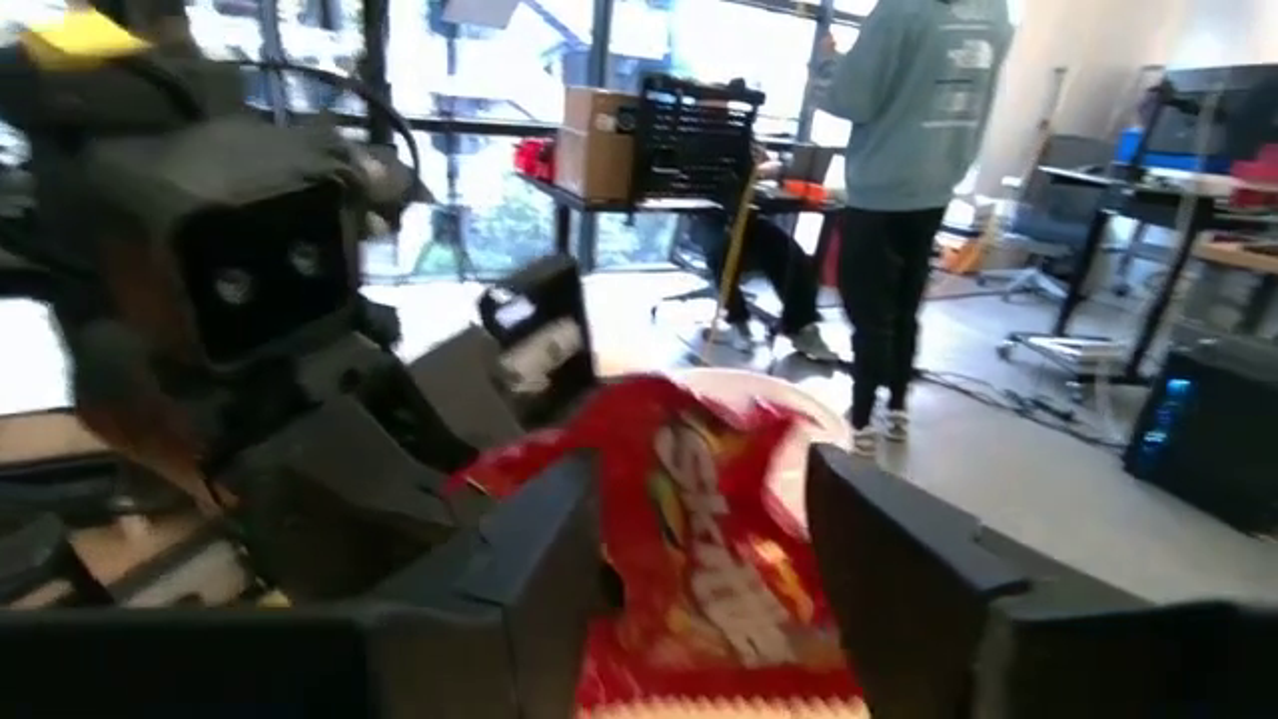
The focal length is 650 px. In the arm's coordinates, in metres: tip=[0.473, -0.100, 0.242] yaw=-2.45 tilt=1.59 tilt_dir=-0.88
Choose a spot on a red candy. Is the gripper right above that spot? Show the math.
Red candy: pixel (681, 462)
Going straight down, the gripper lands at: (714, 474)
Gap right in the image ≈ -0.005 m
Gap up in the image ≈ 0.003 m
Image right, in the arm's axes = (cos(yaw), sin(yaw)) = (cos(-2.45), sin(-2.45)) = (-0.770, -0.638)
Image up, in the arm's axes = (-sin(yaw), cos(yaw)) = (0.638, -0.770)
Move = gap right · image right + gap up · image up = -0.005 · (-0.770, -0.638) + 0.003 · (0.638, -0.770) = (0.006, 0.001) m
Goal = tip + move = (0.473, -0.100) + (0.006, 0.001) = (0.479, -0.099) m
Distance to move = √(0.006² + 0.001²) = 0.006 m
Lined up (within 0.02 m)? 0.006 < 0.02, so yes
